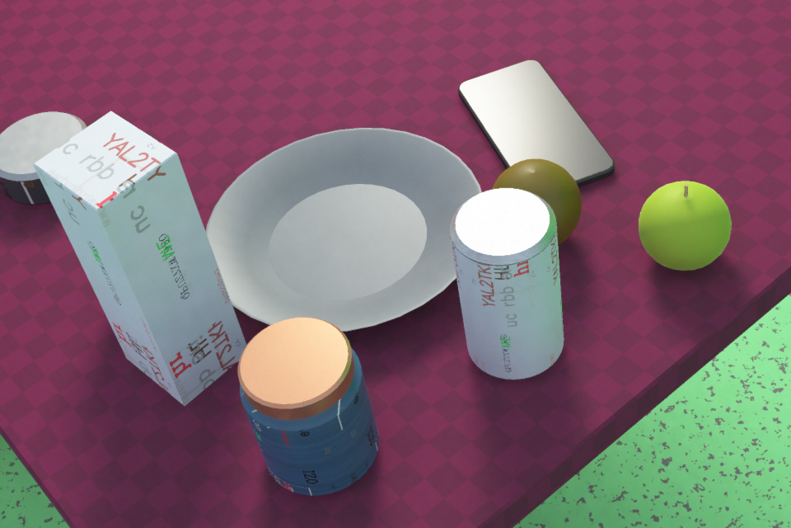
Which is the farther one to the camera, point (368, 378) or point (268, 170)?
point (268, 170)

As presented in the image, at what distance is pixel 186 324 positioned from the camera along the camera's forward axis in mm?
805

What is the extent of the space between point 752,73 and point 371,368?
1.355 feet

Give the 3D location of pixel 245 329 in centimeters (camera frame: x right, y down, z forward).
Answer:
(-10.9, 4.8, 88.3)

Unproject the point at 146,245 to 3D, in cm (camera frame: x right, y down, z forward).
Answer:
(-15.3, -1.1, 74.5)

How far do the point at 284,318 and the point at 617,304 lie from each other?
0.234 m

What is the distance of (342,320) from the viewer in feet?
2.798

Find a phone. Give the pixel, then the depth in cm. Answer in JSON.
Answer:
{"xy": [534, 121], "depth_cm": 98.0}

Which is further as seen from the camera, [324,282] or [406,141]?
[406,141]

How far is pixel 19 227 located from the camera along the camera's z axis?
99.4cm

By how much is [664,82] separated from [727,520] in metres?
0.770

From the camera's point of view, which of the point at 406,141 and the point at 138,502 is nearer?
the point at 138,502

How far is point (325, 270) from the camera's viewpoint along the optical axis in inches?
35.69

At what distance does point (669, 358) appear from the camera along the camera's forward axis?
2.665 feet

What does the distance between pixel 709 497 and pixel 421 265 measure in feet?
2.824

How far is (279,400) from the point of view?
0.711m

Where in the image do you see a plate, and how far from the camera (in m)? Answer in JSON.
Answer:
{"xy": [341, 228], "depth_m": 0.935}

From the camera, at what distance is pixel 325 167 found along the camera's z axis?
0.974 meters

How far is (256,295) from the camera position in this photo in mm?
885
